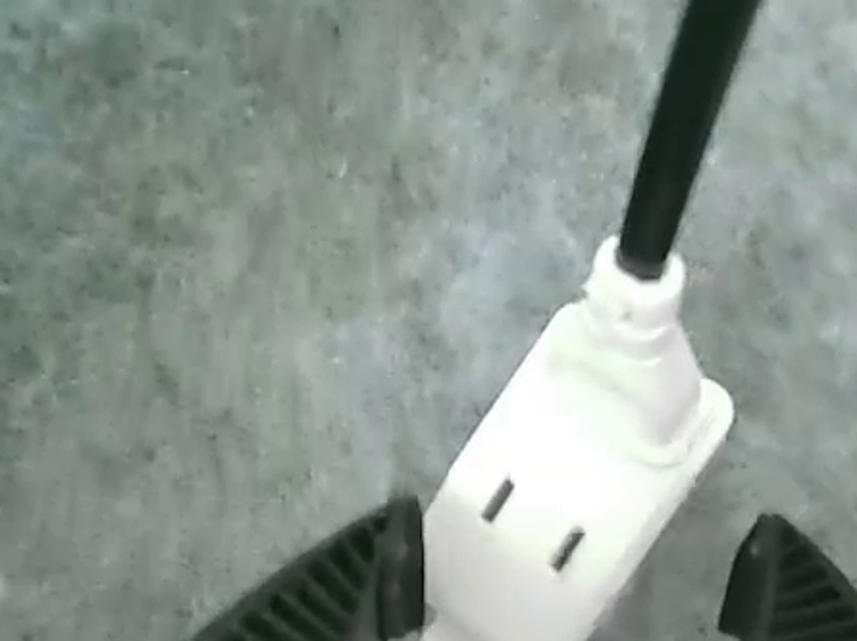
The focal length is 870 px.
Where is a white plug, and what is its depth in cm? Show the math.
Location: (576, 470)
Endpoints: (486, 417), (659, 533)
Apparent size = sqrt((659 - 486)**2 + (533 - 417)**2) = 208 px
Physical size ~ 3.0 cm
Depth = focal length * physical size / apparent size = 870 * 3.0 / 208 = 12.5 cm
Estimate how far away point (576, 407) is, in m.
0.119
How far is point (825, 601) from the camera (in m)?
0.107
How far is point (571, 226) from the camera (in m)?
0.142
